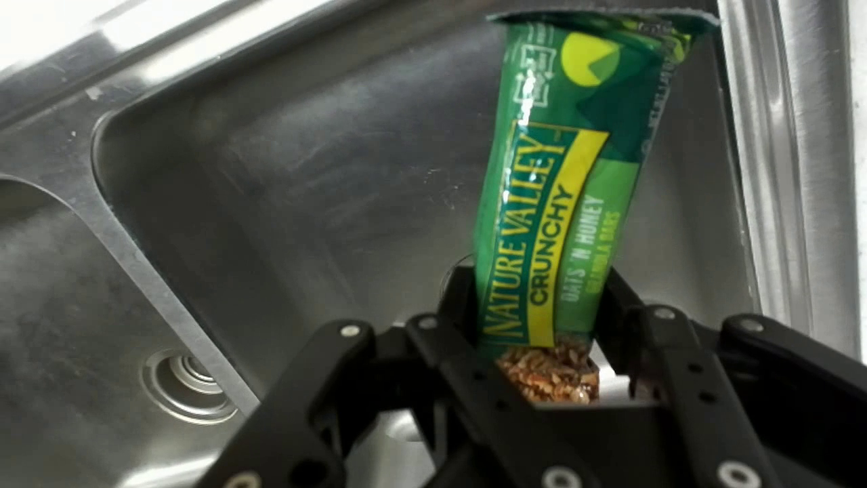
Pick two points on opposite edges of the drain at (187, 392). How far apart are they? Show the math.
Real size ≈ 11.6 cm
Edges: (151, 356), (217, 422)
Size in the image = √((217 − 151)² + (422 − 356)²) = 93 px
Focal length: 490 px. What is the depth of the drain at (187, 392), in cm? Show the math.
Distance from the camera = focal length × real size ÷ size in the image = 490 × 11.6 ÷ 93 = 61.1 cm
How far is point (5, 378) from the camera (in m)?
0.59
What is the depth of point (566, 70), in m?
0.11
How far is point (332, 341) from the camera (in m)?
0.12
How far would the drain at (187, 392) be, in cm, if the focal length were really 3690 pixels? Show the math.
Distance from the camera = focal length × real size ÷ size in the image = 3690 × 11.6 ÷ 93 = 460.3 cm
